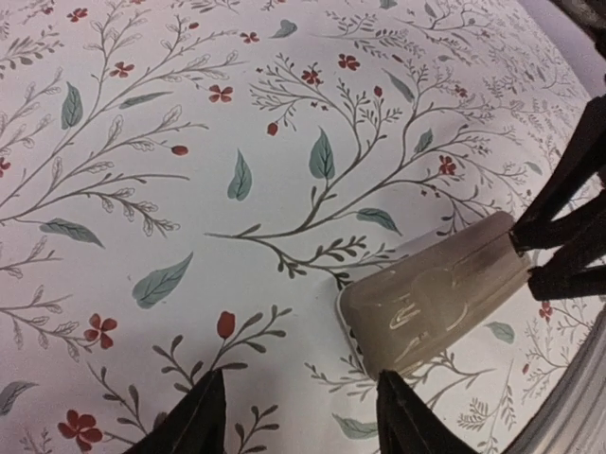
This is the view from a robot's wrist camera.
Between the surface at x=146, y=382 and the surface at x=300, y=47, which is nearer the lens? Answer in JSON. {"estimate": "surface at x=146, y=382"}
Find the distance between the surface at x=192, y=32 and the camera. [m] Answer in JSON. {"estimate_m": 0.174}
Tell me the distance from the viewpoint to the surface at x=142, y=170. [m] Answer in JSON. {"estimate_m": 0.138}
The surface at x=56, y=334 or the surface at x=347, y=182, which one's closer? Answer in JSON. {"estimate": "surface at x=56, y=334"}
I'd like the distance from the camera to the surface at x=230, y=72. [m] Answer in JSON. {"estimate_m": 0.171}
